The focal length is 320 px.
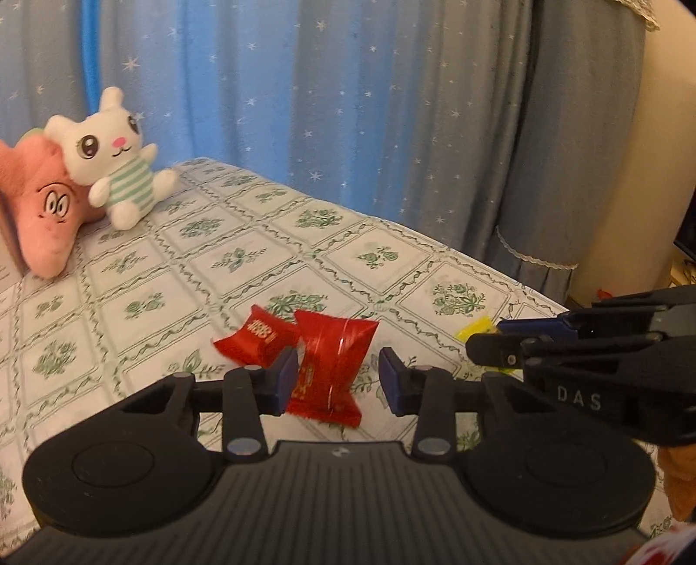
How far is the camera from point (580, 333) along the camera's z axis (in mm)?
140

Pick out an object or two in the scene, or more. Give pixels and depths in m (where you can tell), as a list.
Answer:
- red snack packet (333, 370): 0.174 m
- yellow packet (474, 327)

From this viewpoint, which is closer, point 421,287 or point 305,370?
point 305,370

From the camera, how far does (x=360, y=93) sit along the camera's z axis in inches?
28.30

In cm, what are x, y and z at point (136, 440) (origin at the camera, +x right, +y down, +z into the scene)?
(-4.4, 3.6, 5.4)

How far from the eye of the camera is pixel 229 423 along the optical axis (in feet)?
0.219

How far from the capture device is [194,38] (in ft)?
1.486

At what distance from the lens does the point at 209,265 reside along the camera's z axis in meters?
0.289

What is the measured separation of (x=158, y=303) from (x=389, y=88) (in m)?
0.804

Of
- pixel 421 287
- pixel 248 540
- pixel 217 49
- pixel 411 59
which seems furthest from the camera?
pixel 411 59

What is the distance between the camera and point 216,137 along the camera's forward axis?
0.618 metres

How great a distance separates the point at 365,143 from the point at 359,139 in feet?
0.078

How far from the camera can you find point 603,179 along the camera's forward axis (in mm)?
780

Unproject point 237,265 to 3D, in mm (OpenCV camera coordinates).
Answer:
(-94, -8, 290)

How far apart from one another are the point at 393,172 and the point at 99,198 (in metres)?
0.841

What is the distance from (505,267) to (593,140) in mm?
581

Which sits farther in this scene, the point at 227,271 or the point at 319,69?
the point at 319,69

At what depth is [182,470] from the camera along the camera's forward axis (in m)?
0.049
